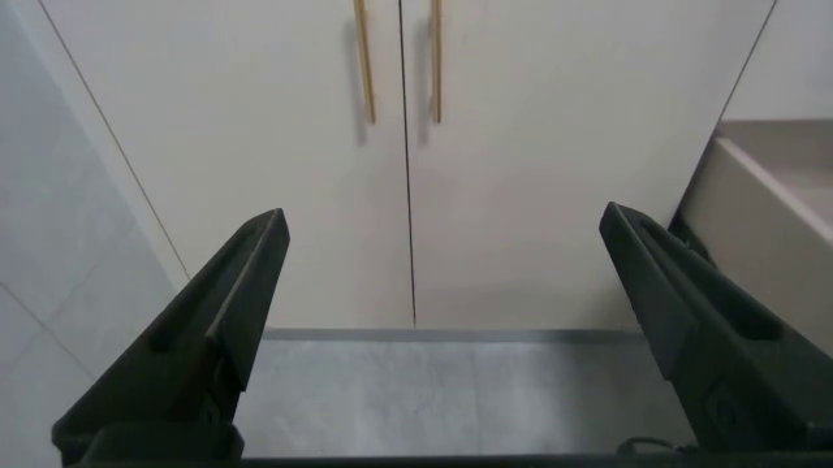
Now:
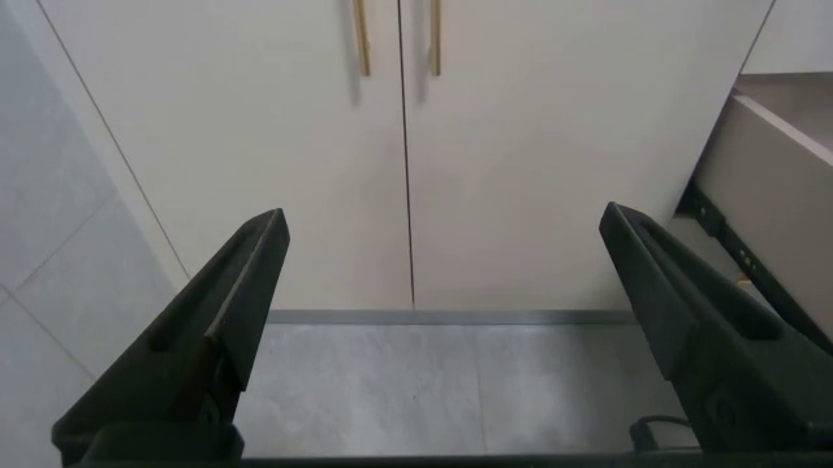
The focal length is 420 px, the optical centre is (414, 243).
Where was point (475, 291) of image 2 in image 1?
[473, 312]
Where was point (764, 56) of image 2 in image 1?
[742, 104]
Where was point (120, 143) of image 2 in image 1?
[140, 177]
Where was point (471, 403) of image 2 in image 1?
[469, 419]
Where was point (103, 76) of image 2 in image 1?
[126, 118]
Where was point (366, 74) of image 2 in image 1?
[371, 122]
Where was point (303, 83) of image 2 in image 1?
[313, 126]
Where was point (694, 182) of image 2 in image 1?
[680, 215]
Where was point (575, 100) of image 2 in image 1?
[567, 142]
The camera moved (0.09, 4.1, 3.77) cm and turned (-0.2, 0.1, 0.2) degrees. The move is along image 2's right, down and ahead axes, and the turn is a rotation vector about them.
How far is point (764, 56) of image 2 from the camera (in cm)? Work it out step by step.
Match in image 1: (742, 104)
Lens distortion: too large to triangulate
Estimated depth ≈ 47.2 cm
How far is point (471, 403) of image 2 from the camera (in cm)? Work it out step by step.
Match in image 1: (469, 419)
Lens distortion: small
Corrected for the turn = (469, 419) rotated by (0.2, -0.1, -0.2) degrees = (469, 417)
Parallax in y = 417 − 403 = 14 px
Pixels from centre = 417 − 243 = 174 px
Depth = (focal length × move down − pixels from centre × move ahead) / parallax = (420 × 4.1 − 174 × 3.77) / 14 = (1722 − 655.98) / 14 = 1066.02 / 14 = 76.1 cm
